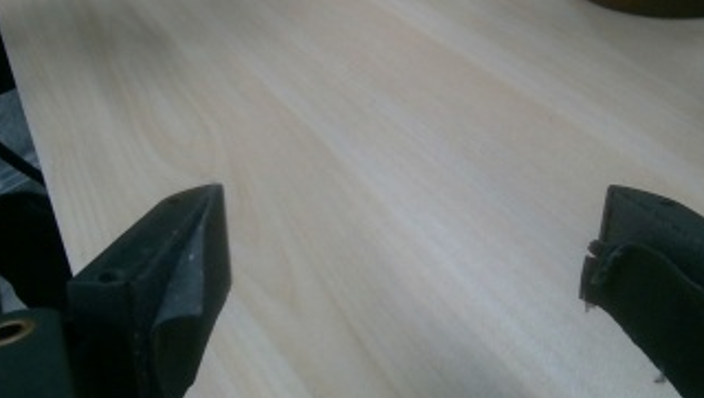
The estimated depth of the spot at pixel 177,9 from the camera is 29.6 cm.
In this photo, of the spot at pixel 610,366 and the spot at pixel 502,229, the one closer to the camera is the spot at pixel 610,366.
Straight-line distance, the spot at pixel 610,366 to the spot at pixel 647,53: 14.2 cm.
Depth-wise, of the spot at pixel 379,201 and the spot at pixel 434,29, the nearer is the spot at pixel 379,201.
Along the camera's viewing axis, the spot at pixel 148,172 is 21.2 cm out.
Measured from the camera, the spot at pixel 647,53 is 20.2 cm away.
